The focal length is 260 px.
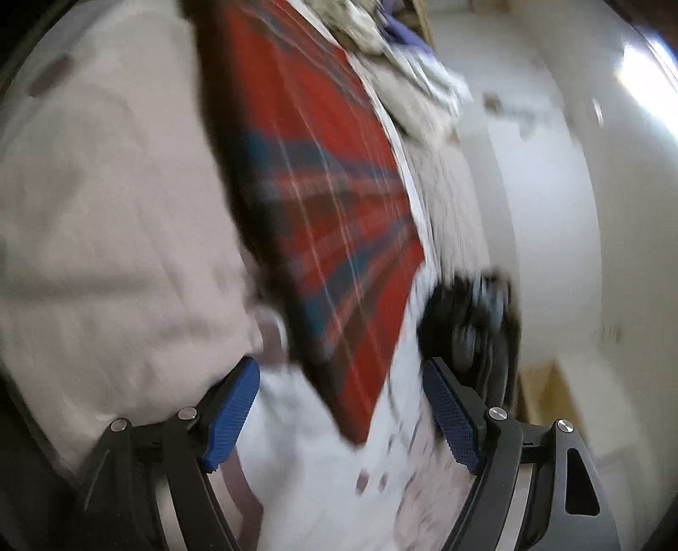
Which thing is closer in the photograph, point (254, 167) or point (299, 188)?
point (254, 167)

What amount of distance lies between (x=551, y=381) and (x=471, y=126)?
1.597 meters

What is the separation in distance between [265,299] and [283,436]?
0.070 metres

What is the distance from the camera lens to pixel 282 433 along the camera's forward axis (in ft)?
0.375

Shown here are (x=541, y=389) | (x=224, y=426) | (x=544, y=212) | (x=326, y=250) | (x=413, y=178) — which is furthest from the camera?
(x=541, y=389)

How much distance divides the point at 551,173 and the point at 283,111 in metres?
1.490

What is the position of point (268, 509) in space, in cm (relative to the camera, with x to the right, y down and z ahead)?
(-3.5, 10.4, 8.9)

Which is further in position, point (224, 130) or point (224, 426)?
point (224, 130)

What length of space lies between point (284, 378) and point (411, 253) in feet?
1.171

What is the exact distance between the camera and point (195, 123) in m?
0.092

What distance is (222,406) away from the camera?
75 mm

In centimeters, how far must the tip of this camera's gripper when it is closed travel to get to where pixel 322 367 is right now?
1.6

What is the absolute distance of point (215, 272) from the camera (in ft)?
0.329

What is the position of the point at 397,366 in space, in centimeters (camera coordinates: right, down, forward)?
(6.8, 9.1, 30.4)

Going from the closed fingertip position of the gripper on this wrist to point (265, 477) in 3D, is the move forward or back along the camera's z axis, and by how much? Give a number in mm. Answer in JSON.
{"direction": "back", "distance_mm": 34}

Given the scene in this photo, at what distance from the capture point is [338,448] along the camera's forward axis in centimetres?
15.5

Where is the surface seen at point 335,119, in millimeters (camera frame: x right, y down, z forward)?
(-6, -169, 217)

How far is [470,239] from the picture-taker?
871 mm

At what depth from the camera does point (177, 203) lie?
3.33 inches

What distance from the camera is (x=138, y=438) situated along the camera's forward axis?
0.050m

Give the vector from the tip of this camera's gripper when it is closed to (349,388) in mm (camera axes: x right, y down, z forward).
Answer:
(4, 26, 30)

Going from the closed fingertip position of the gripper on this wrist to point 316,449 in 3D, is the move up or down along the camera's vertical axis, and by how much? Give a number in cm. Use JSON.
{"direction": "down", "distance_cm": 5.7}

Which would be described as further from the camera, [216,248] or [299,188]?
[299,188]

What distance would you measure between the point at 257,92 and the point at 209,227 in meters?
0.083

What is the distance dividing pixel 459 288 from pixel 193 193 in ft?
1.840

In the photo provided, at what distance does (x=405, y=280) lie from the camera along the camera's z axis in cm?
35.8

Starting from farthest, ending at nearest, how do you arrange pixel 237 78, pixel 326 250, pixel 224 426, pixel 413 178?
pixel 413 178
pixel 326 250
pixel 237 78
pixel 224 426
